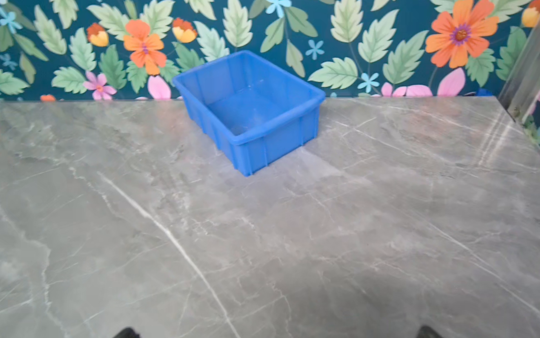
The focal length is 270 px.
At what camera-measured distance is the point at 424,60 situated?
1.392 ft

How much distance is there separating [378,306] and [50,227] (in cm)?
35.5

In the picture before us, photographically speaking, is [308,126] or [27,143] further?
[27,143]

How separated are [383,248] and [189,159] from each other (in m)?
0.259

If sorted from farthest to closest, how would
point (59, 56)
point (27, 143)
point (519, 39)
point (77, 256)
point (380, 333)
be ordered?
point (59, 56)
point (27, 143)
point (519, 39)
point (77, 256)
point (380, 333)

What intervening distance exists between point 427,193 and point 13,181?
530 millimetres

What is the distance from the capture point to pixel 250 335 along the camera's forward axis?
0.210 meters

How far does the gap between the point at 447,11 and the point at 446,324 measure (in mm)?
373

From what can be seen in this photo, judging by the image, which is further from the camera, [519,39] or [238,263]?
[519,39]

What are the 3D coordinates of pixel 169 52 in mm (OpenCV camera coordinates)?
(-168, -183, 470)

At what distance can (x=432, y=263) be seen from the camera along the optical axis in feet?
0.786

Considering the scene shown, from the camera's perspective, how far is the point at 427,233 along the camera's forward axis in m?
0.261

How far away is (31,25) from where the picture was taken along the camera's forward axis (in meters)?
0.474

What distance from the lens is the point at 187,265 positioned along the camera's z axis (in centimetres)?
25.9

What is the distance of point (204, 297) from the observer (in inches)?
9.26

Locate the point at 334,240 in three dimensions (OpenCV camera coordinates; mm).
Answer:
(62, 66, 264)

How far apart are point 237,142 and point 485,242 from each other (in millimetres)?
250

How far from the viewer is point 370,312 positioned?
21.4 cm

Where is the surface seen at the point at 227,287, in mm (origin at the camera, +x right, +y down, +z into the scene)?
(-37, 100, 240)

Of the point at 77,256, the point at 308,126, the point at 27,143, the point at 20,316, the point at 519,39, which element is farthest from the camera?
the point at 27,143

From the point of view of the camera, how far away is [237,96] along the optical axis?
468mm

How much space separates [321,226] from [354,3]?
299 millimetres

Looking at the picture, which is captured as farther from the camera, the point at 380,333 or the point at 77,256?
the point at 77,256
